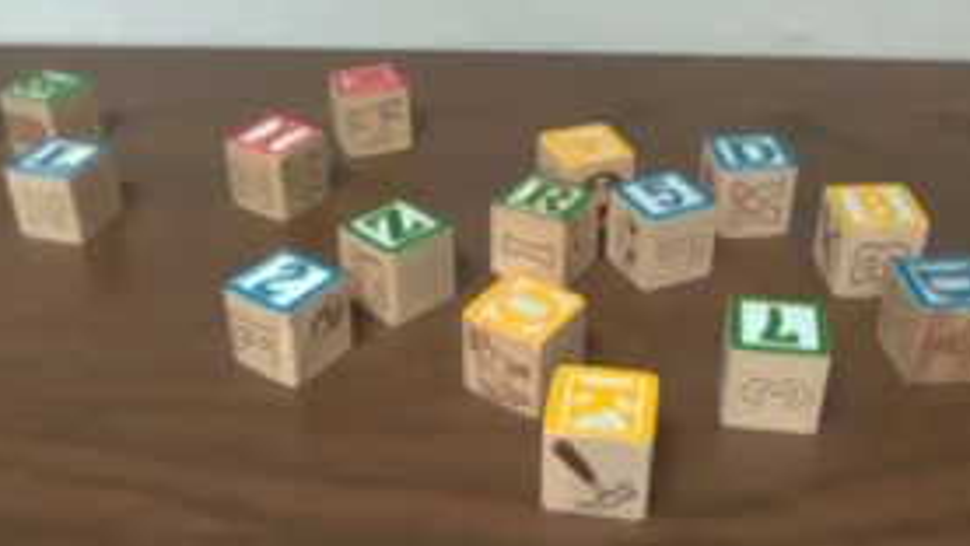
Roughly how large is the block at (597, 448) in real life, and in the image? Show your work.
Actual size ≈ 4.1 cm
Edges: (591, 512), (606, 369)
Size in pixels = √((606 - 591)² + (512 - 369)²) = 144 px
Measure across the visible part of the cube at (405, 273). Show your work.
Actual size ≈ 4.0 cm
Edges: (378, 207), (421, 311)
Size in pixels = √((421 - 378)² + (311 - 207)²) = 113 px
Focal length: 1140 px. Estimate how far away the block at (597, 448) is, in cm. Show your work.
Distance from the camera = focal length × actual size / size in pixels = 1140 × 4.1 / 144 = 32.5 cm
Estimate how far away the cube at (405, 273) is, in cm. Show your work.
Distance from the camera = focal length × actual size / size in pixels = 1140 × 4.0 / 113 = 40.4 cm
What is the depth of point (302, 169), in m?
0.459
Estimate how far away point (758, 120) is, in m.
0.534
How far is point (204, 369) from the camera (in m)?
0.384
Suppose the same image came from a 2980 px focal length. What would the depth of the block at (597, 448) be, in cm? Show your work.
Distance from the camera = focal length × actual size / size in pixels = 2980 × 4.1 / 144 = 84.8 cm
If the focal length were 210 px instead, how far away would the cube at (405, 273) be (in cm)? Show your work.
Distance from the camera = focal length × actual size / size in pixels = 210 × 4.0 / 113 = 7.4 cm
